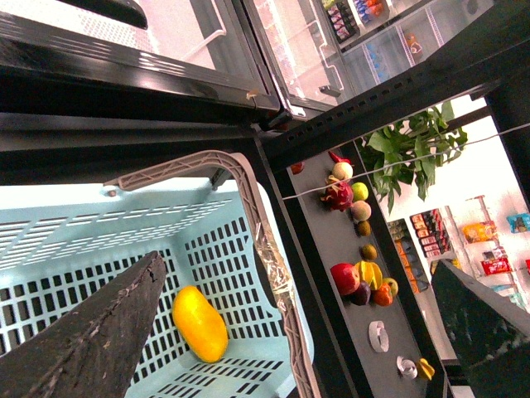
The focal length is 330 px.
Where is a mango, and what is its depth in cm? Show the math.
Position in the image: (199, 322)
Opposite edges: (178, 292), (222, 355)
Size in the image = sqrt((222 - 178)^2 + (355 - 292)^2) = 77 px
Actual size: about 12.1 cm
Distance from the camera = focal length * actual size / size in the image = 330 * 12.1 / 77 = 51.9 cm
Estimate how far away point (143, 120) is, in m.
0.544
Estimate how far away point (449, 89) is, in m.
0.613
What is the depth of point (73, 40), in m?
0.366
